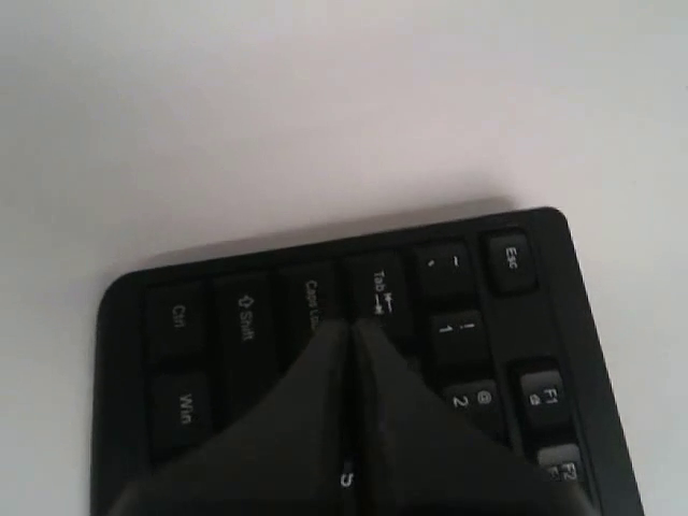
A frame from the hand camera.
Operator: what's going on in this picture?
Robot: a black keyboard lies on a plain white surface, with a dark blurry gripper reaching over it from the bottom of the view.
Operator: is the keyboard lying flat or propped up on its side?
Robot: lying flat
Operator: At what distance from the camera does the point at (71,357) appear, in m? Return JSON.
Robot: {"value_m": 0.161}
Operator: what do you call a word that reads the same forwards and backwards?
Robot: it's called a palindrome, like "level".
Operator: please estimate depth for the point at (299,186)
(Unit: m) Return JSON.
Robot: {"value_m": 0.175}
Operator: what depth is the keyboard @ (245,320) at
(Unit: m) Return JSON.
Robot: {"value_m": 0.147}
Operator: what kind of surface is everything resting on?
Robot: a plain white surface
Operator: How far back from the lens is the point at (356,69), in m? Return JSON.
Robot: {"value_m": 0.185}
